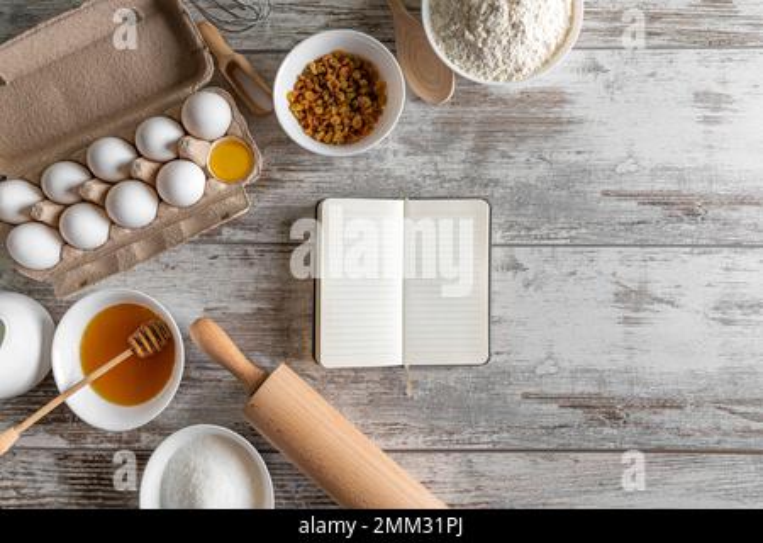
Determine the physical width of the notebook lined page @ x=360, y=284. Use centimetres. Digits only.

7.3

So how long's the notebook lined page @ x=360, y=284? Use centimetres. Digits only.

14.5

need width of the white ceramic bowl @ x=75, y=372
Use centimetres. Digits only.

12.1

